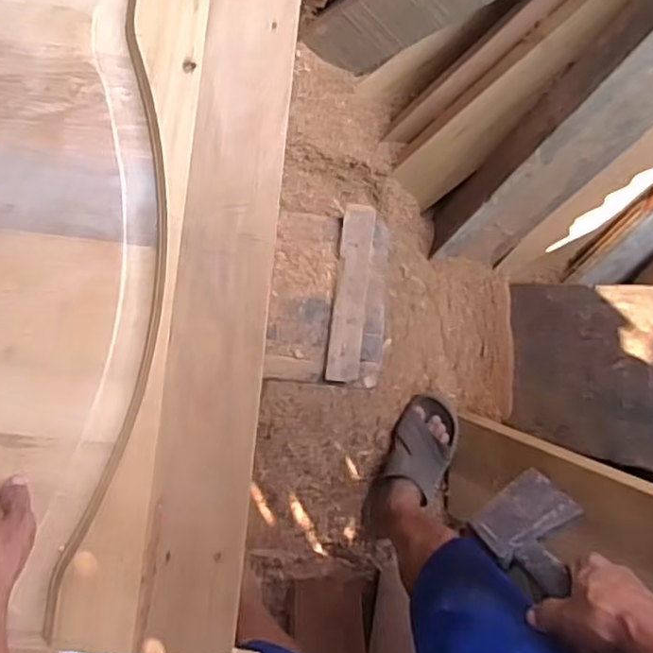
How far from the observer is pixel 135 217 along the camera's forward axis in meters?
0.69

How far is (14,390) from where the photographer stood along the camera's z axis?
694mm

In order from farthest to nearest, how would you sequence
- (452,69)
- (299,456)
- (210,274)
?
(299,456)
(452,69)
(210,274)

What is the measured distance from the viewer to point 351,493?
1.29 meters

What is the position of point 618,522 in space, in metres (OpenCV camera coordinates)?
(0.420, 0.274, 1.019)

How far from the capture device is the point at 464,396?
1256 mm

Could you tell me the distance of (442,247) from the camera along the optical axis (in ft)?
3.87

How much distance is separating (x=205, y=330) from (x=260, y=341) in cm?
5.9

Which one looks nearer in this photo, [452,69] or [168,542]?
[168,542]

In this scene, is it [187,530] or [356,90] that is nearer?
[187,530]

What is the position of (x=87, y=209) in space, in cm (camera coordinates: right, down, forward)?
(-25.8, -12.7, 68.7)

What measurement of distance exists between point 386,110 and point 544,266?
1.367 feet

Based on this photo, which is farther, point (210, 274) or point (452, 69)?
point (452, 69)

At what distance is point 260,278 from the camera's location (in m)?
0.70

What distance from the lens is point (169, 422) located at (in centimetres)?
69.6

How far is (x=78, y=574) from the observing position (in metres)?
0.70

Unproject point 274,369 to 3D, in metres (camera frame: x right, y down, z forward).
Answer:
(-0.058, 0.043, 0.736)

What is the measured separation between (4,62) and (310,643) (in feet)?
3.55

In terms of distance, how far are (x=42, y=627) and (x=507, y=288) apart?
2.946 ft

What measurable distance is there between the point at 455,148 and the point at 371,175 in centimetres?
15.7

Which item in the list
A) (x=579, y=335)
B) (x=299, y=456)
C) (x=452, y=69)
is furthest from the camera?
(x=299, y=456)

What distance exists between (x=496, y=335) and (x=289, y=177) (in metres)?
0.49

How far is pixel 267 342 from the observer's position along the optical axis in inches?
28.88
